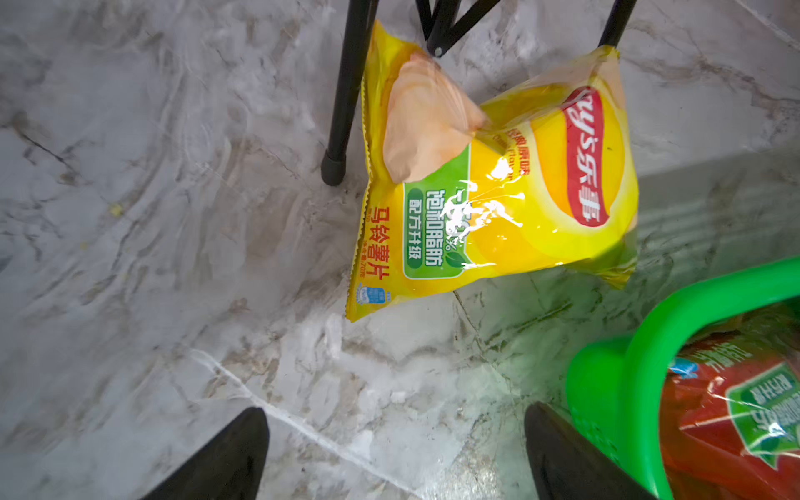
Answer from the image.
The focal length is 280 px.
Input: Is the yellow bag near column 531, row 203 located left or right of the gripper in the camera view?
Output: right
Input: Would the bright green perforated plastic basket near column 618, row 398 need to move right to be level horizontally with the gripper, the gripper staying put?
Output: no
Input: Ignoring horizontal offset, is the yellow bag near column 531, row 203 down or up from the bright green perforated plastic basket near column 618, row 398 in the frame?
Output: up
